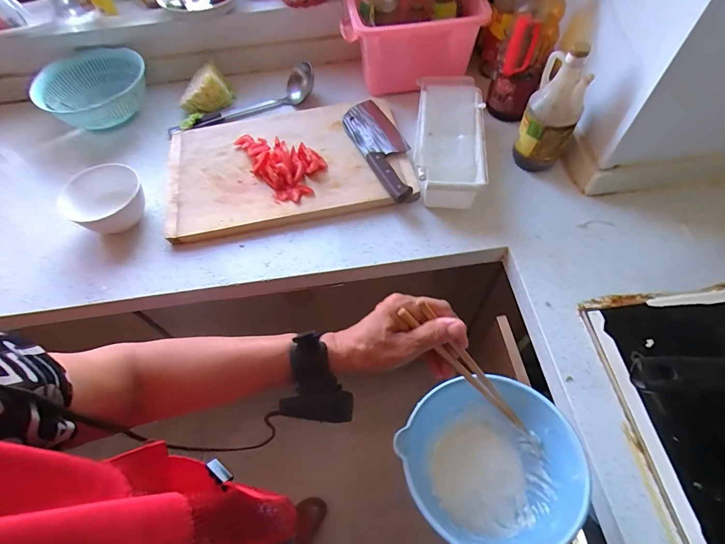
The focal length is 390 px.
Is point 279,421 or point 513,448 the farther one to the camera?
point 279,421

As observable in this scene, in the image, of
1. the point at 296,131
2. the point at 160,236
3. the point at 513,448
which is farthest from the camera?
the point at 296,131

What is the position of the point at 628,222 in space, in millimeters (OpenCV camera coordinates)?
(455, -85, 666)

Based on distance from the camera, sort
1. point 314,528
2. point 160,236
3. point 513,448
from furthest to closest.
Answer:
point 314,528 → point 160,236 → point 513,448

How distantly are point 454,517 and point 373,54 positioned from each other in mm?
781

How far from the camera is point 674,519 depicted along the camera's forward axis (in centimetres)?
44.5

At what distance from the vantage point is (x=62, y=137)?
838 millimetres

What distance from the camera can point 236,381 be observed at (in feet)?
1.230

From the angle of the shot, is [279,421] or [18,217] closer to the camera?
[18,217]

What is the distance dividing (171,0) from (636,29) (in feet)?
2.785

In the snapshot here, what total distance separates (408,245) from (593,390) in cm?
34.1

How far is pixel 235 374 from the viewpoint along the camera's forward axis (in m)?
0.373

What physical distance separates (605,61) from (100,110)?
892mm

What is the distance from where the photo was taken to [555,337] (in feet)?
1.879

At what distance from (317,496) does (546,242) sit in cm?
96.4

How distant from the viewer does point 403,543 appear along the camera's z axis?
1.070 m

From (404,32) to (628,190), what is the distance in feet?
1.622

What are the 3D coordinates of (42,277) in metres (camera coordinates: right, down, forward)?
(-0.528, 0.010, 0.644)

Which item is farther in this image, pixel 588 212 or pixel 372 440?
pixel 372 440

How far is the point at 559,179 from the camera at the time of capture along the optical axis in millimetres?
731

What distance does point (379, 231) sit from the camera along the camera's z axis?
2.242 ft

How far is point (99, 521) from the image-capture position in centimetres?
22.4

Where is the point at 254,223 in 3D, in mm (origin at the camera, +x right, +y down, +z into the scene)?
(-185, -84, 668)
